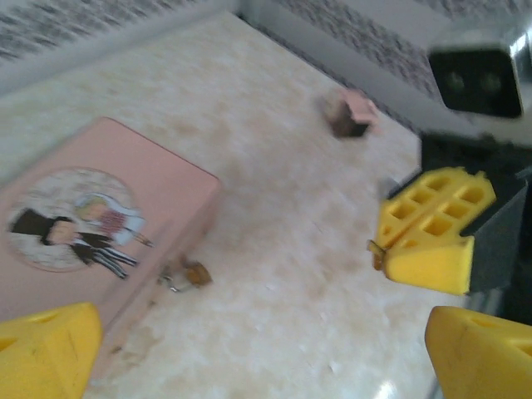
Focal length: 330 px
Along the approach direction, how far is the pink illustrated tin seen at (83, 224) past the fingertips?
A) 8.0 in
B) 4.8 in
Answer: A) 8.0 in
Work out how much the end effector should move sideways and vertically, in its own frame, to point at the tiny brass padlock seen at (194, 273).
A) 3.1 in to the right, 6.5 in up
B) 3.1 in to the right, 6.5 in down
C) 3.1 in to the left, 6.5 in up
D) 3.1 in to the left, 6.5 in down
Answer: D) 3.1 in to the left, 6.5 in down
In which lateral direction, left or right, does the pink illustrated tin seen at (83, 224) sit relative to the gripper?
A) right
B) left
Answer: B) left
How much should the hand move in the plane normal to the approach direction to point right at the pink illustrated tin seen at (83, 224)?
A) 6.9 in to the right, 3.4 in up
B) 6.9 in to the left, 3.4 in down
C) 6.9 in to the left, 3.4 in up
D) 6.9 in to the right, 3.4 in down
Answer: B) 6.9 in to the left, 3.4 in down
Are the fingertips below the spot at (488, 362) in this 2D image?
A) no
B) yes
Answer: A) no
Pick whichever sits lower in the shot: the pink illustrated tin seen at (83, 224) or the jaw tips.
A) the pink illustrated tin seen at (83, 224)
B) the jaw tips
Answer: B) the jaw tips
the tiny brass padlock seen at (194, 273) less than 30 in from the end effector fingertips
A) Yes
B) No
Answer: A) Yes
